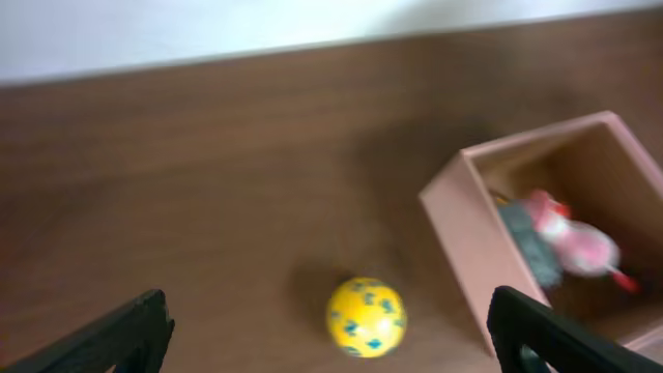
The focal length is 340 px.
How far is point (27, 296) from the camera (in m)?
0.31
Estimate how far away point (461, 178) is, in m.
0.32
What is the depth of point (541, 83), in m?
0.50
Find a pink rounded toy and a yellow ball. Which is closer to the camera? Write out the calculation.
Pink rounded toy: pixel (585, 249), depth ≈ 33.8 cm
Yellow ball: pixel (365, 307), depth ≈ 27.8 cm
Compare the depths: 27.8 < 33.8
Closer to the camera: yellow ball
